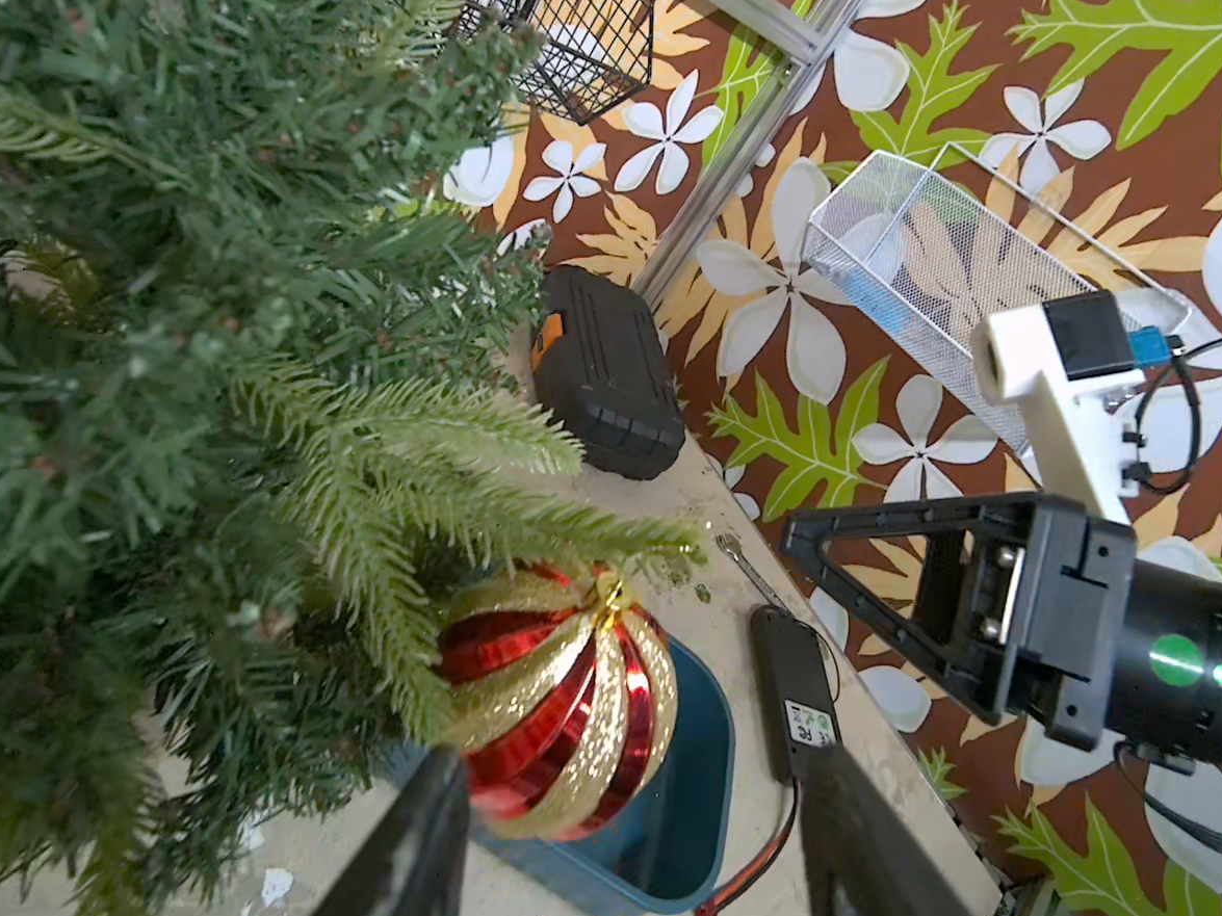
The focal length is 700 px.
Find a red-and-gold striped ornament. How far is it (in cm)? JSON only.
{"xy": [555, 656], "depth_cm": 18.4}
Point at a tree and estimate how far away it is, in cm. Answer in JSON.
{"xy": [84, 436], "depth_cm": 11.5}
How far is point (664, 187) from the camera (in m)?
0.843
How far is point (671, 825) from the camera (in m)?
0.465
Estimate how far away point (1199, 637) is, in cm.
22.1
